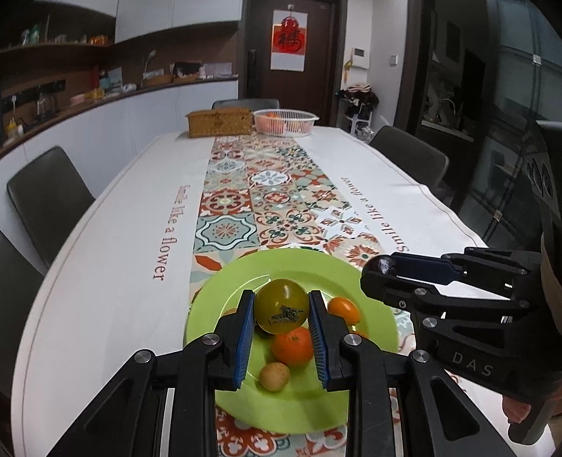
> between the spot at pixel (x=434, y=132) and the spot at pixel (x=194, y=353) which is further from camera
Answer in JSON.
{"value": "spot at pixel (x=434, y=132)"}
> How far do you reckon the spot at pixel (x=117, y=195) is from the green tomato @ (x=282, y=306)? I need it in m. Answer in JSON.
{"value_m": 0.541}
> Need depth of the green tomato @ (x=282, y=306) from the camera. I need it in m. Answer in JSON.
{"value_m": 0.100}
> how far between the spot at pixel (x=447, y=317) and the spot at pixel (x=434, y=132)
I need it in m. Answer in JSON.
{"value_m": 2.310}
